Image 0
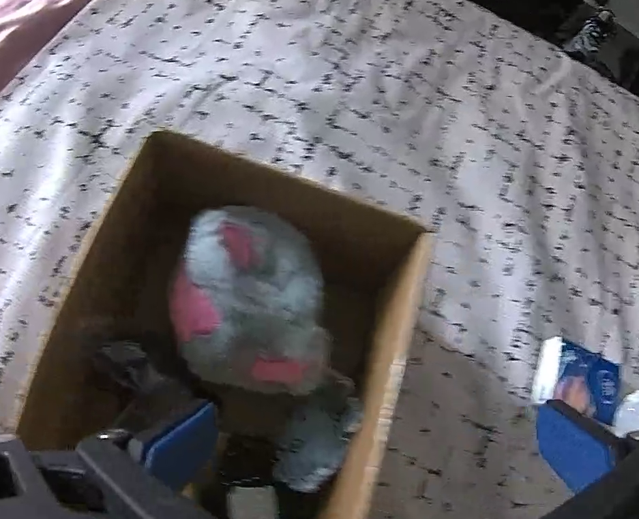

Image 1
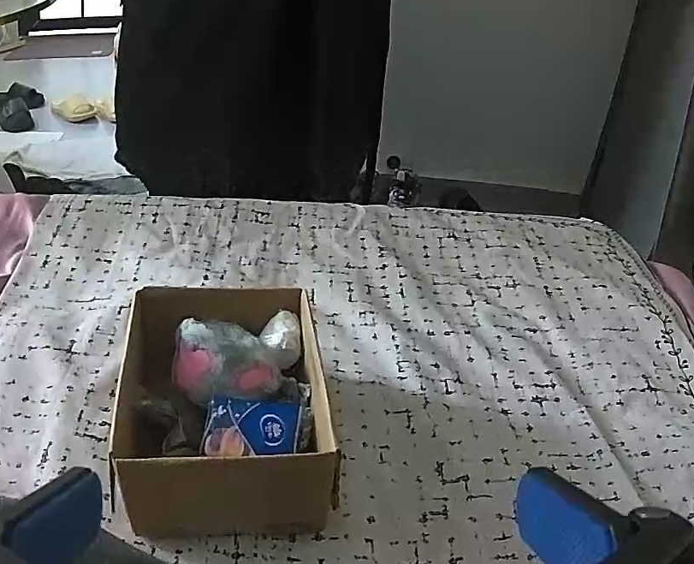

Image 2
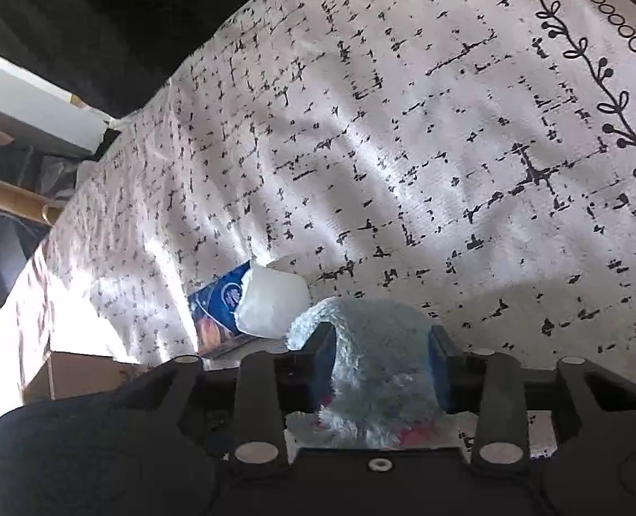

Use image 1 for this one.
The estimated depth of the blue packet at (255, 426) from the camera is 47.2 cm.
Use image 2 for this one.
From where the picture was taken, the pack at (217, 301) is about 30.2 cm away.
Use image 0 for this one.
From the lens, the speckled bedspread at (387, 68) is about 41.6 cm away.
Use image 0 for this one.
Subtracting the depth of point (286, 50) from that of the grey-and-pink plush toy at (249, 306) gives -17.3 cm.
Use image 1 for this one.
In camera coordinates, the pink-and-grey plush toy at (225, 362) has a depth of 49.9 cm.
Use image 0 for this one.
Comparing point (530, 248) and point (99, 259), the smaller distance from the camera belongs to point (99, 259).
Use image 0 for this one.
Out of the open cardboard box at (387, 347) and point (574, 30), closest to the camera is the open cardboard box at (387, 347).
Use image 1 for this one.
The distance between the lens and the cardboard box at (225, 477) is 40.1 cm.
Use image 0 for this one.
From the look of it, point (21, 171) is 32.3 cm from the camera.
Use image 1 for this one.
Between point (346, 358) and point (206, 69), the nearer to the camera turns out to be point (346, 358).
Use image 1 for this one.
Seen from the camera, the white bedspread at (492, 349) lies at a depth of 69.1 cm.
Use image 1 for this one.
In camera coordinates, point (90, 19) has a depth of 302.7 cm.
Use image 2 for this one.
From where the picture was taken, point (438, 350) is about 10.9 cm away.
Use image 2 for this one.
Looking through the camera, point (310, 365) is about 10.1 cm away.
